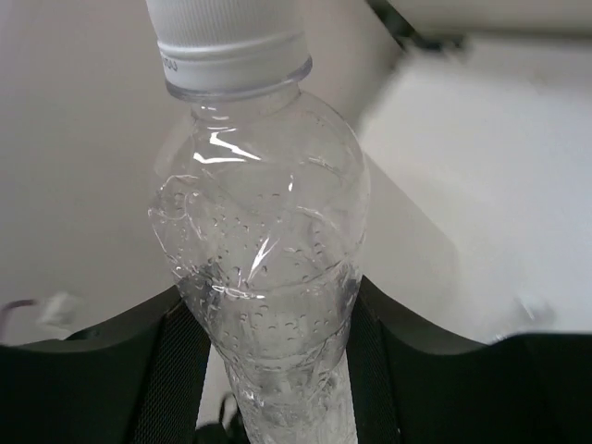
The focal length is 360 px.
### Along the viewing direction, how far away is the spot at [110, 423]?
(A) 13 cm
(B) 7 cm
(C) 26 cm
(B)

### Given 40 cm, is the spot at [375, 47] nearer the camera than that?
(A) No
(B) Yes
(A)

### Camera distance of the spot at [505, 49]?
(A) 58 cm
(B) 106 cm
(A)

